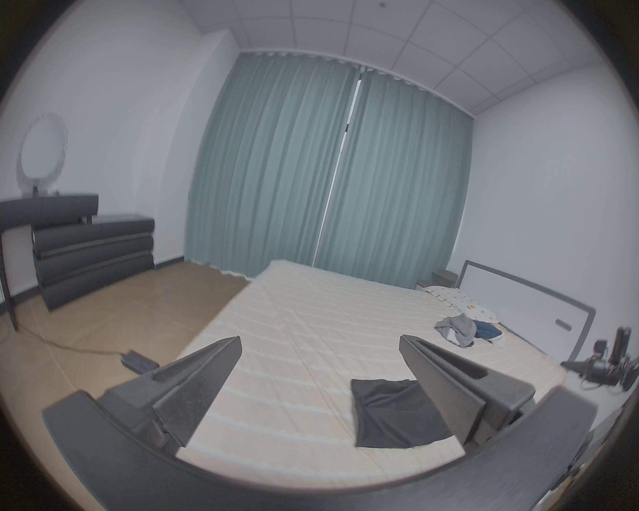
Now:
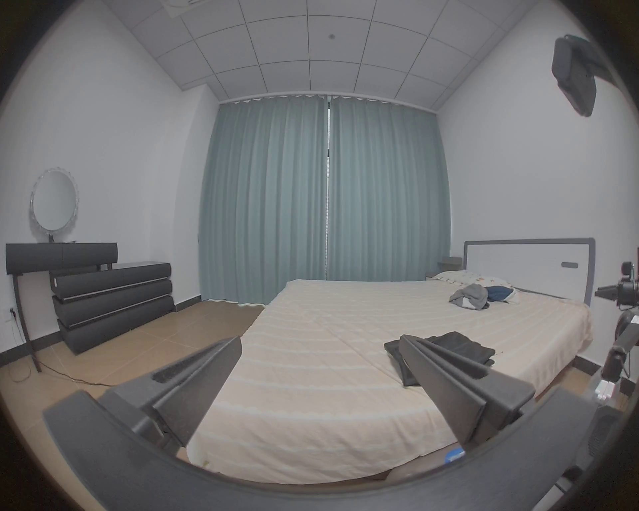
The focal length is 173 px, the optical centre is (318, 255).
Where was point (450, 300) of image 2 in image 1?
[436, 327]
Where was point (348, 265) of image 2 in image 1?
[341, 255]
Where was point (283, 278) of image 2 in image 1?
[269, 255]
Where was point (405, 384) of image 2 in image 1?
[358, 444]
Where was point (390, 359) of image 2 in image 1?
[351, 403]
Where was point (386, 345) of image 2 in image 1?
[352, 383]
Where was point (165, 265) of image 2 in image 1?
[149, 221]
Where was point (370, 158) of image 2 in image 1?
[391, 145]
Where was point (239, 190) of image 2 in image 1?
[241, 151]
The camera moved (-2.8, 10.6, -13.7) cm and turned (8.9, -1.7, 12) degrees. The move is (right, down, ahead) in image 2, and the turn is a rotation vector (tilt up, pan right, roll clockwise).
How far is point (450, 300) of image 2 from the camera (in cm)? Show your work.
Same point in image 1: (436, 327)
Lens distortion: too large to triangulate
Depth by eye ~ 90.3 cm
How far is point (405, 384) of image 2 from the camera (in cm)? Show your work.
Same point in image 1: (358, 444)
Lens distortion: too large to triangulate
Depth by eye ~ 31.0 cm
